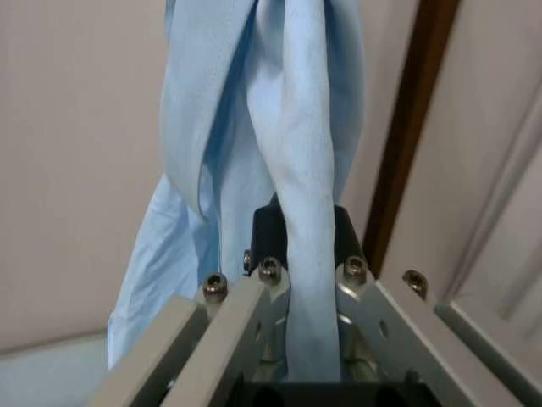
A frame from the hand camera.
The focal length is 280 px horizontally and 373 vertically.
What depth would a depth sensor at the camera report for the point at (28, 347) (cm)?
~60.2 centimetres

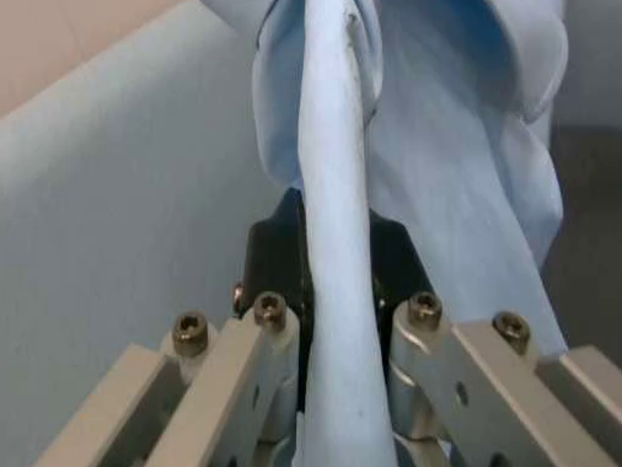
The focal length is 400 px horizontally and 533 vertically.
What depth would a depth sensor at the camera report for the point at (197, 181) (cm)?
~49.9 centimetres

